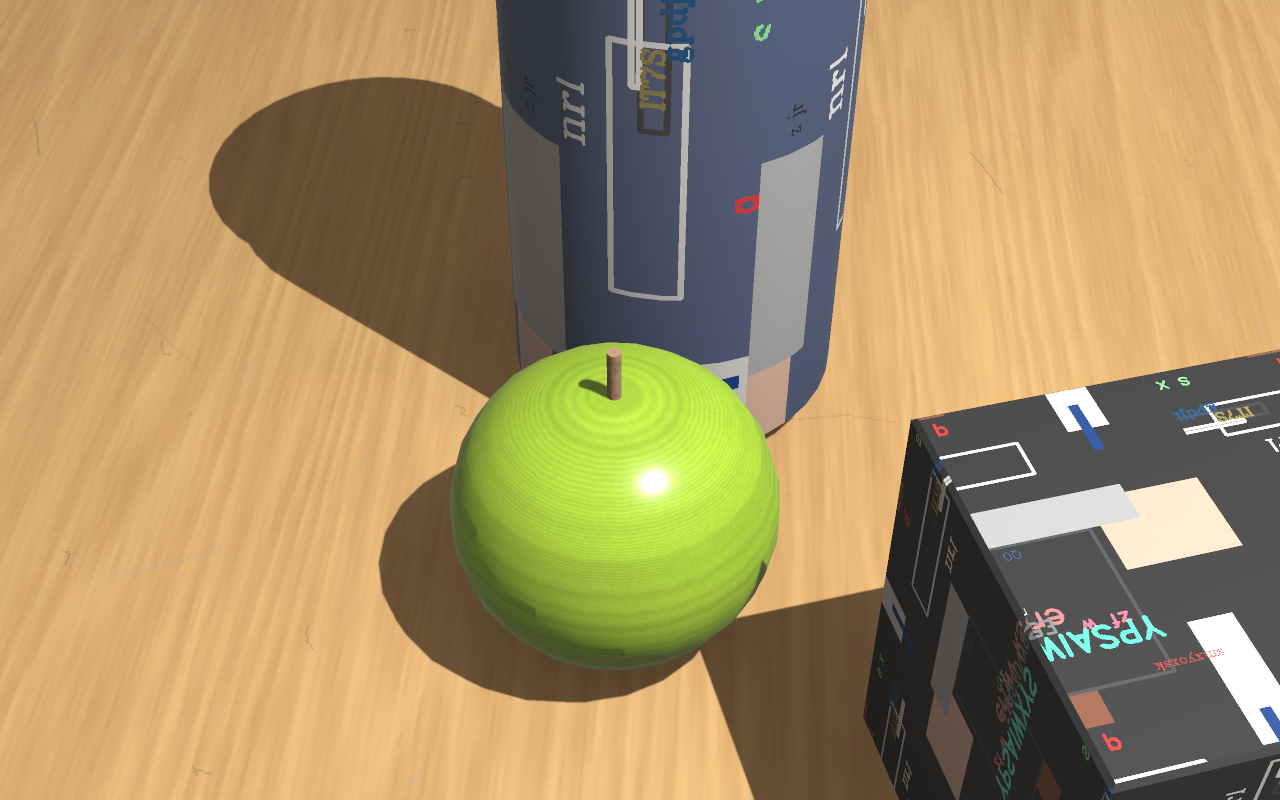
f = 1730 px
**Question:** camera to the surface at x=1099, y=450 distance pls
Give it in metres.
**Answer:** 0.256 m

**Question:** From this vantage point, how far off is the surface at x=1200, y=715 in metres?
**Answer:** 0.222 m

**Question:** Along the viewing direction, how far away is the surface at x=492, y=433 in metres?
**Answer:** 0.299 m

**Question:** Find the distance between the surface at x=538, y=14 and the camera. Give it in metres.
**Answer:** 0.295 m

